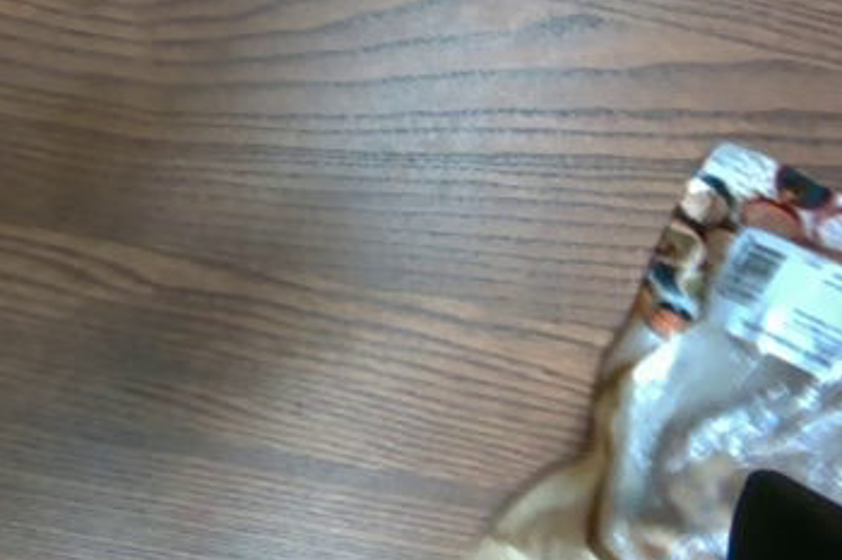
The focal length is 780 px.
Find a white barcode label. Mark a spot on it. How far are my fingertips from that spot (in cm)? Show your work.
Where the fingertips would meet: pixel (302, 515), depth ≈ 9.5 cm
White barcode label: pixel (795, 304), depth ≈ 31.3 cm
Ahead = object depth − fingertip depth = 31.3 − 9.5 = 21.8 cm
Right of the fingertips ≈ 19.7 cm
Down from the fingertips ≈ -0.7 cm
Distance = √(ahead² + right² + down²) = √(21.8² + 19.7² + (-0.7)²) = 29.4 cm
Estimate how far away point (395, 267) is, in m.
0.306
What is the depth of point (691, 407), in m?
0.318
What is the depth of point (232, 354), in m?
0.308
